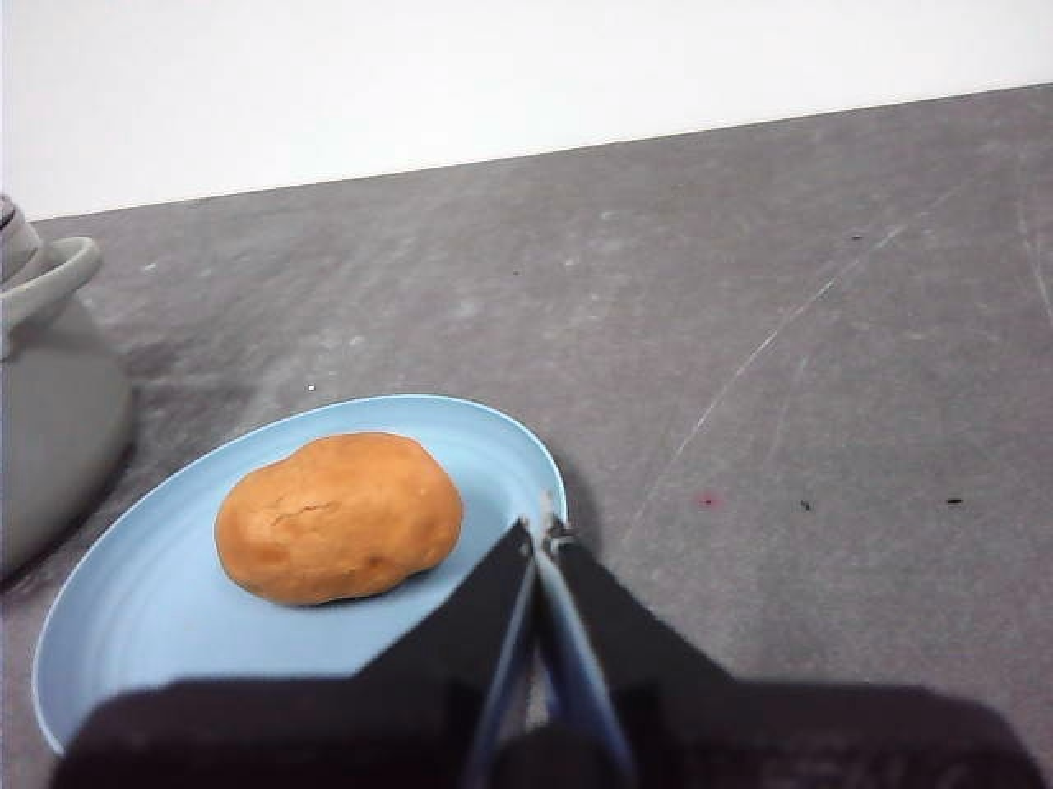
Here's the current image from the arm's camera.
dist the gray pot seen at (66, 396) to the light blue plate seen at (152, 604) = 4.3in.
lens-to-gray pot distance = 13.3in.
